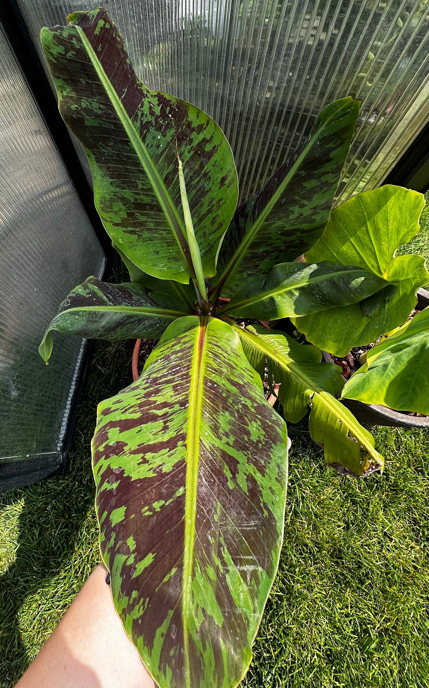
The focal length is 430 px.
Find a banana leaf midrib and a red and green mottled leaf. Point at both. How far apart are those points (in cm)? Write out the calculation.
Banana leaf midrib: at (192, 478), depth ≈ 46.4 cm
Red and green mottled leaf: at (142, 150), depth ≈ 59.7 cm
Offset in the image plane ≈ 42.0 cm
Depth offset = 59.7 − 46.4 = 13.3 cm
Distance = √(offset in the image plane² + depth offset²) = √(42.0² + 13.3²) = 44.1 cm
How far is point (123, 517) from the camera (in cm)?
45.2
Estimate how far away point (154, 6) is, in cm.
63.4
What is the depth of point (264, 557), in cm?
43.9
